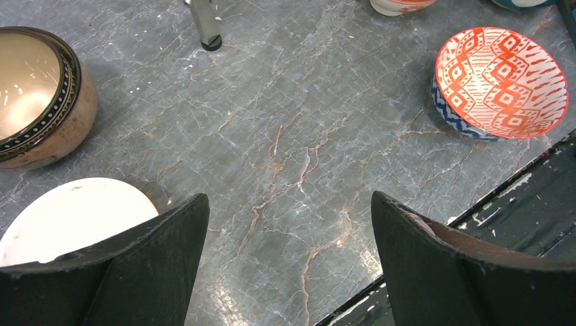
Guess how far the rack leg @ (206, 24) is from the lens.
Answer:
Approximately 30.2 cm.
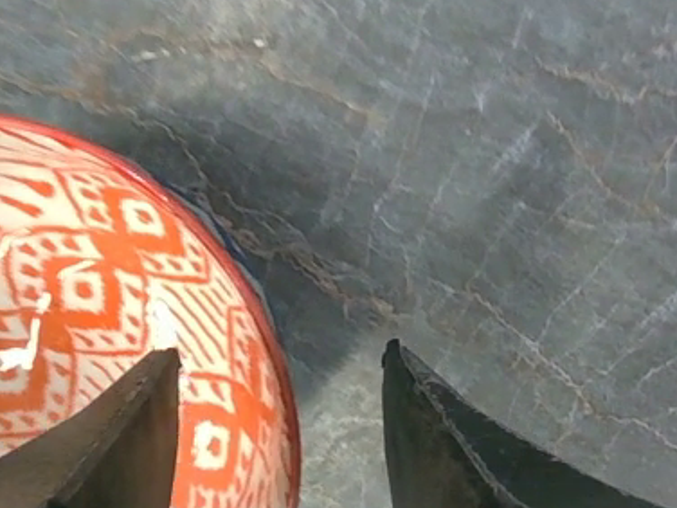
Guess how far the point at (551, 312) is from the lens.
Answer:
Approximately 17.8 cm.
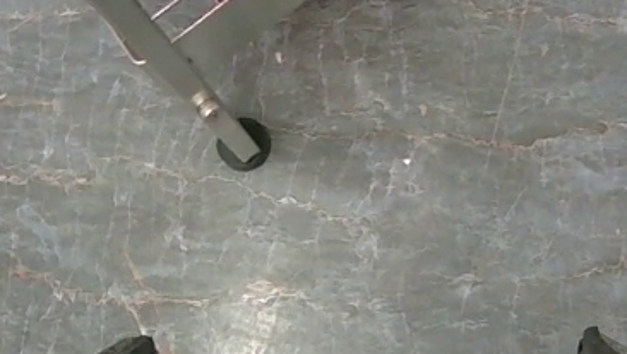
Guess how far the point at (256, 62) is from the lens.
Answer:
Approximately 35.3 cm.
